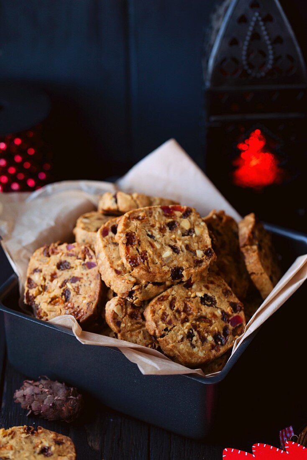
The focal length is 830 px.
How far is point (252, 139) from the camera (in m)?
0.66
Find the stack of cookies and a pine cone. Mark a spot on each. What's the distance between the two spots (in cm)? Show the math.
Stack of cookies: pixel (157, 276), depth ~ 52.1 cm
Pine cone: pixel (49, 399), depth ~ 53.4 cm
Gap in the image plane ~ 10.6 cm
Depth gap = 53.4 - 52.1 = 1.3 cm
Distance = sqrt(gap in the image plane**2 + depth gap**2) = sqrt(10.6**2 + 1.3**2) = 10.7 cm
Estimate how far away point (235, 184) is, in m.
0.69
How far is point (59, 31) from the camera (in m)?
0.77
